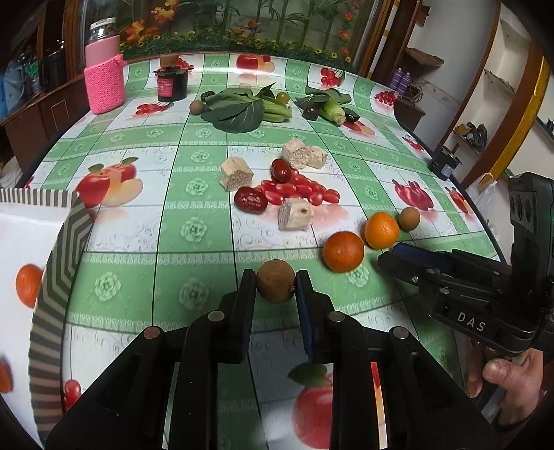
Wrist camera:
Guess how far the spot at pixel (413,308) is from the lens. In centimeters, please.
15.1

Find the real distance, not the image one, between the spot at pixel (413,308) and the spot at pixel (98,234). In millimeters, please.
279

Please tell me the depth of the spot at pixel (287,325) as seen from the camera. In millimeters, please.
128

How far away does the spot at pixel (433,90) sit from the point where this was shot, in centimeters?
104.3

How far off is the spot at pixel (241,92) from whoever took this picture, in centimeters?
27.7

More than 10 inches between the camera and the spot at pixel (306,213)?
no

